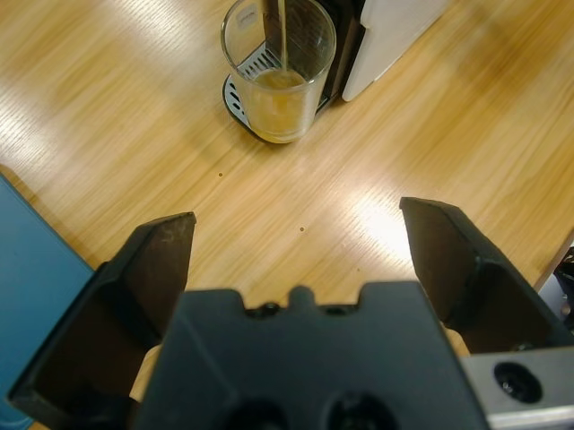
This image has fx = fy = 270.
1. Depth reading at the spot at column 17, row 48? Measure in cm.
26.6 cm
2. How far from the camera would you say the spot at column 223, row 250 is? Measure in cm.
26.1 cm
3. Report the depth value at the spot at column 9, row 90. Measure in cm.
26.2 cm
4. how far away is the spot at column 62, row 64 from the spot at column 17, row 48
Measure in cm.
6.1 cm
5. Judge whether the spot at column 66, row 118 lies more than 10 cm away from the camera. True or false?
true
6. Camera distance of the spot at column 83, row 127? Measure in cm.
26.3 cm
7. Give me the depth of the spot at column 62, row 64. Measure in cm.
26.8 cm
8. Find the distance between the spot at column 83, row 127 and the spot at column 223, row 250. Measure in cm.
18.7 cm
